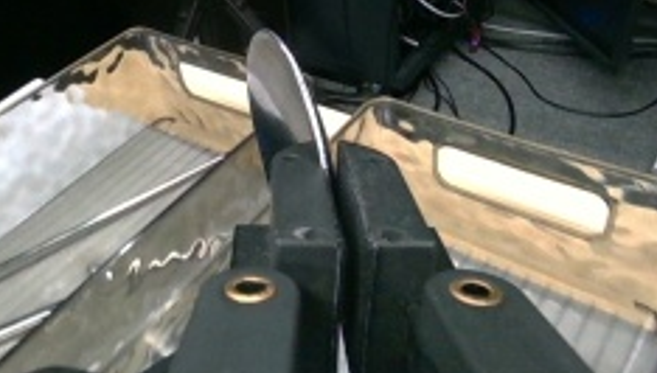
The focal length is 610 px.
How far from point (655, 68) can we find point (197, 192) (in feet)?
5.092

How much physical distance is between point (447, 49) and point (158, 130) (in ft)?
4.444

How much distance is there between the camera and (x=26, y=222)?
373mm

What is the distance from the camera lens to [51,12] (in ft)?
3.470

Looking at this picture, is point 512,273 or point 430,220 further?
point 430,220

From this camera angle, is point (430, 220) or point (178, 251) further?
point (430, 220)

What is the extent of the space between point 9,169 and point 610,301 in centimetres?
33.4

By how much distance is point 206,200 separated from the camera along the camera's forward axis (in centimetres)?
28.4

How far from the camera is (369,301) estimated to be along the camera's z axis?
0.078m

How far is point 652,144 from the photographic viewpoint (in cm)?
135.7

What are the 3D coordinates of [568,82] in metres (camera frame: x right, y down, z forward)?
(0.580, -0.255, 1.538)

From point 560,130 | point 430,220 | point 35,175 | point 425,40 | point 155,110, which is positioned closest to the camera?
point 430,220

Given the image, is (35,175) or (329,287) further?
(35,175)

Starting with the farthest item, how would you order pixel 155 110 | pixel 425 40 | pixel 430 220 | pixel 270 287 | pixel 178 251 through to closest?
pixel 425 40, pixel 155 110, pixel 430 220, pixel 178 251, pixel 270 287

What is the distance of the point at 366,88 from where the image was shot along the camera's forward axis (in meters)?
1.487

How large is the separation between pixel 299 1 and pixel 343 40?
141 mm

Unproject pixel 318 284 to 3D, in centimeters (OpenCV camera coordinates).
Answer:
(-0.1, 1.2, 7.7)

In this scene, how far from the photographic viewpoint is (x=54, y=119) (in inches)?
14.51

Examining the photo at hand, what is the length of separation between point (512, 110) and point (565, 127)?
124 millimetres

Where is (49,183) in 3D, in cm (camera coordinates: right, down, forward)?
(-18.2, -0.1, 38.2)

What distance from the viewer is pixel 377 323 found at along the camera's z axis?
0.078 metres

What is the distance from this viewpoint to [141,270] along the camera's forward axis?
10.29 inches

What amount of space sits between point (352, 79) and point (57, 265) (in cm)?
122.1
